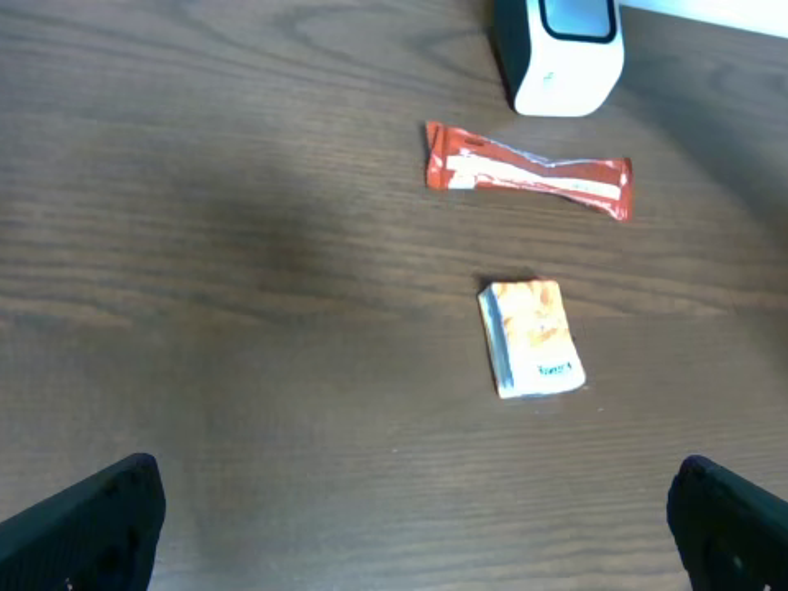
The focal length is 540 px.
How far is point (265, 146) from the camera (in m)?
0.37
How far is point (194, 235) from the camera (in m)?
0.33
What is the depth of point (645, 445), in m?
0.37
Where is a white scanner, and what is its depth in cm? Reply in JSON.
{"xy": [560, 38], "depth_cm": 40.3}
